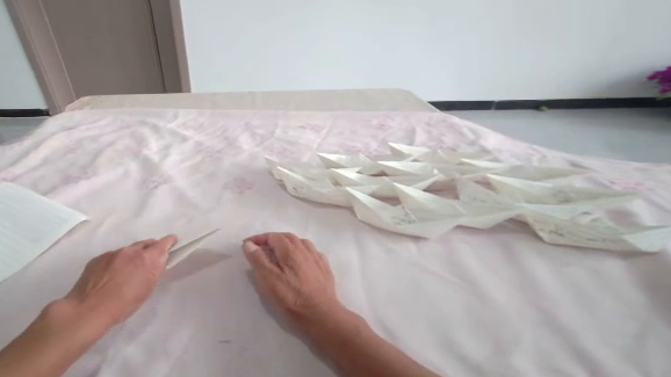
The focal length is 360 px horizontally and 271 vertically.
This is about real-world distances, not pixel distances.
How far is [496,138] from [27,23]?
2.11 metres

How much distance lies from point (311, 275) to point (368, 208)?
17.7 centimetres

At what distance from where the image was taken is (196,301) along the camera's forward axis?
0.40 metres

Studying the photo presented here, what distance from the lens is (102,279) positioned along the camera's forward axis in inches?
12.36

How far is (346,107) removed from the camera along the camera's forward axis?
96.3 centimetres

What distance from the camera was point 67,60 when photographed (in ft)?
5.53

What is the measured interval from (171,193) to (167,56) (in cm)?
177.2

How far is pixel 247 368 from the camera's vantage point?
349 mm

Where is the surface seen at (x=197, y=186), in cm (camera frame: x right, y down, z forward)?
(-22.5, -0.1, 57.8)

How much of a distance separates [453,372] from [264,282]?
0.18 metres

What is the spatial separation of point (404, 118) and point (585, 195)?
1.324ft

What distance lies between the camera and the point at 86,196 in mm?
512

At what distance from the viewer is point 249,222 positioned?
0.53 meters

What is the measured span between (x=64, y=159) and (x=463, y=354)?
0.71m

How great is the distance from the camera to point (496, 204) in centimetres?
58.9

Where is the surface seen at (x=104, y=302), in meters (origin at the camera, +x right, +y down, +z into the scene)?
(-0.204, 0.139, 0.301)

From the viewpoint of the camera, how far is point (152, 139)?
27.98 inches

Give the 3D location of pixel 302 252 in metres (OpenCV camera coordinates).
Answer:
(-0.040, 0.091, 0.424)
